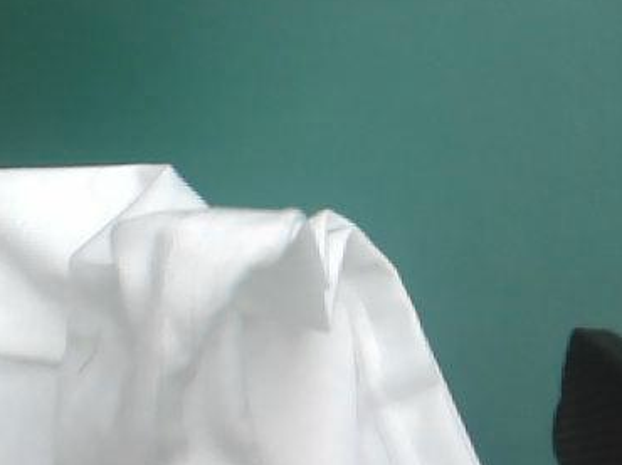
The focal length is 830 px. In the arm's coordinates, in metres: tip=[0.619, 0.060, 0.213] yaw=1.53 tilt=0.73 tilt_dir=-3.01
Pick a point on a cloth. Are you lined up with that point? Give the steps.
Cloth: pixel (221, 333)
Going straight down, the gripper lands at: (313, 424)
Gap right in the image ≈ -0.017 m
Gap up in the image ≈ 0.016 m
Image right, in the arm's axes = (cos(yaw), sin(yaw)) = (cos(1.53), sin(1.53)) = (0.041, 0.999)
Image up, in the arm's axes = (-sin(yaw), cos(yaw)) = (-0.999, 0.041)
Move = gap right × image right + gap up × image up = -0.017 × (0.041, 0.999) + 0.016 × (-0.999, 0.041) = (-0.017, -0.016) m
Target = tip + move = (0.619, 0.060) + (-0.017, -0.016) = (0.602, 0.044) m
Length of the move = √((-0.017)² + (-0.016)²) = 0.023 m
Lined up (within 0.02 m)? 0.023 ≥ 0.02, so no
